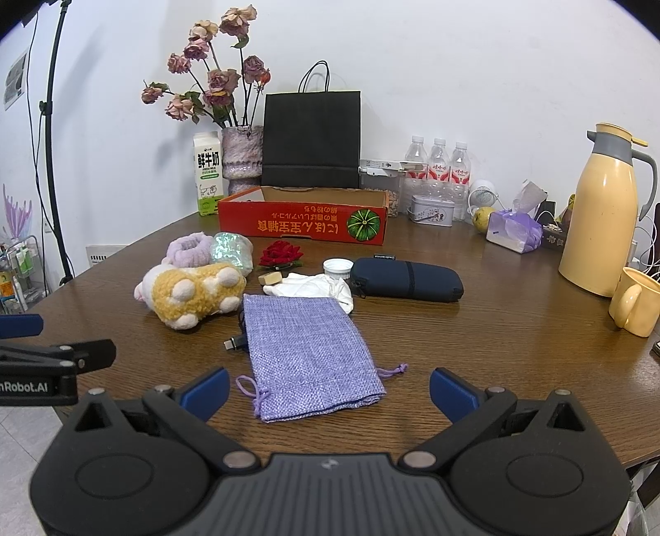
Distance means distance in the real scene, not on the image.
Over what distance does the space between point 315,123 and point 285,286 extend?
0.527 meters

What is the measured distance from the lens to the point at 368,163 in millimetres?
730

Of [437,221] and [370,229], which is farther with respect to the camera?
[437,221]

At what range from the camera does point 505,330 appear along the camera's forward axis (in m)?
0.310

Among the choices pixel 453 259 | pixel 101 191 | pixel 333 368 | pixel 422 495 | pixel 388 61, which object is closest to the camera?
pixel 422 495

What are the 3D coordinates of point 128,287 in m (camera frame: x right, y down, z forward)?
(-0.300, -0.015, 0.381)

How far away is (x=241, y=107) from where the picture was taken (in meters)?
0.764

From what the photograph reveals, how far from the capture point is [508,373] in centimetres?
24.6

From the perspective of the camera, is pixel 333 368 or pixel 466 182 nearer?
pixel 333 368

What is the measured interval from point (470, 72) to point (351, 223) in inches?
24.74

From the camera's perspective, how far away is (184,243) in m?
0.392

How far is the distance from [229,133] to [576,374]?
0.873 m

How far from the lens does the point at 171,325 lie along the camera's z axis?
0.278 meters

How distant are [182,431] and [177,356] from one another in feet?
0.739

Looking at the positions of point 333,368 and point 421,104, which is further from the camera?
point 421,104

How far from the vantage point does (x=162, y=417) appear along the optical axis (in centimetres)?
6.7

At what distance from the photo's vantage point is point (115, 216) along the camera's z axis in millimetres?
1001

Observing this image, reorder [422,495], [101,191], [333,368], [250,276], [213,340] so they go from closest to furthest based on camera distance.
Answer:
1. [422,495]
2. [333,368]
3. [213,340]
4. [250,276]
5. [101,191]

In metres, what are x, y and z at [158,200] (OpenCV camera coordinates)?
(-0.634, -0.355, 0.950)

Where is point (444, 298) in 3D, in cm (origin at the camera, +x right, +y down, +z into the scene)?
(13.7, 0.1, 35.6)

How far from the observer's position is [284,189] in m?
0.753

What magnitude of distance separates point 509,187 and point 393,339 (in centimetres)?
76.1

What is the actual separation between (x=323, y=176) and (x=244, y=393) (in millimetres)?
642
